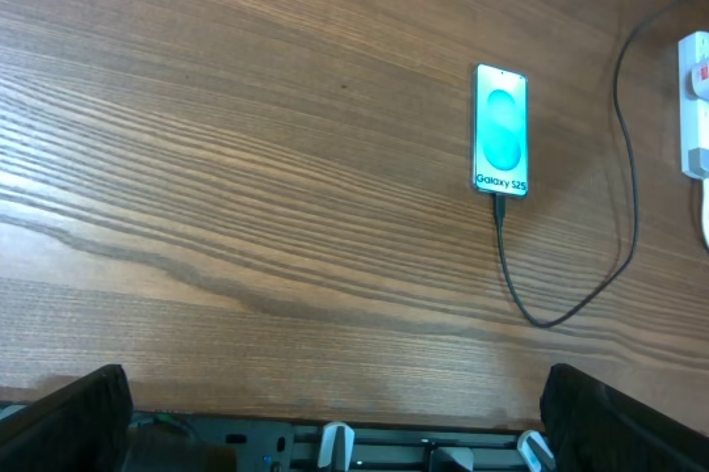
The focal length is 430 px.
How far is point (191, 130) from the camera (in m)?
0.361
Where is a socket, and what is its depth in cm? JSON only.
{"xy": [704, 130], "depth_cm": 55.5}
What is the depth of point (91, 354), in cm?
31.7
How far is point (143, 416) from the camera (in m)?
0.317
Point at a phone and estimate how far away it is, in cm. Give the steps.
Position in the image: (500, 119)
Endpoints: (500, 68), (500, 193)
Span in pixels = 193 − 68 = 125 px
Real span ≈ 14.3 cm
Depth = focal length × real span ÷ span in pixels = 430 × 14.3 ÷ 125 = 49.2 cm
